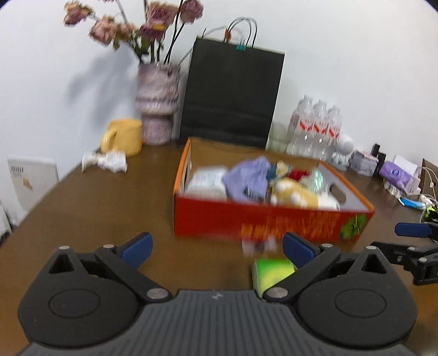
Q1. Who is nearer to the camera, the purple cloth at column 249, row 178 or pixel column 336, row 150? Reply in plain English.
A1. Checking the purple cloth at column 249, row 178 against pixel column 336, row 150, the one with less depth is the purple cloth at column 249, row 178.

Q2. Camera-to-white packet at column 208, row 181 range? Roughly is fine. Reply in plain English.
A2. The white packet at column 208, row 181 appears at a camera distance of 32 centimetres.

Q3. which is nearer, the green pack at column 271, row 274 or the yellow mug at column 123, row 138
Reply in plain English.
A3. Measured from the camera, the closer of the green pack at column 271, row 274 and the yellow mug at column 123, row 138 is the green pack.

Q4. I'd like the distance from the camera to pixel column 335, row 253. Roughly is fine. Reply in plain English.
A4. Pixel column 335, row 253 is at a depth of 8 centimetres.

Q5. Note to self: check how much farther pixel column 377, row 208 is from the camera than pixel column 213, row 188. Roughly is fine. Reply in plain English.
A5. Behind pixel column 213, row 188, at a greater camera distance, sits pixel column 377, row 208, by 14 centimetres.

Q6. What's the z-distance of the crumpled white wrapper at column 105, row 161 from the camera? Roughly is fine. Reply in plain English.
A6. Along the camera's viewing axis, the crumpled white wrapper at column 105, row 161 is 41 centimetres out.

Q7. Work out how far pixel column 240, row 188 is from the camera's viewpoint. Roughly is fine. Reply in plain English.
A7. The distance from the camera to pixel column 240, row 188 comes out to 35 centimetres.

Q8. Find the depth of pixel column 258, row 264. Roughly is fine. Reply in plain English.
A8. The z-distance from the camera to pixel column 258, row 264 is 23 centimetres.

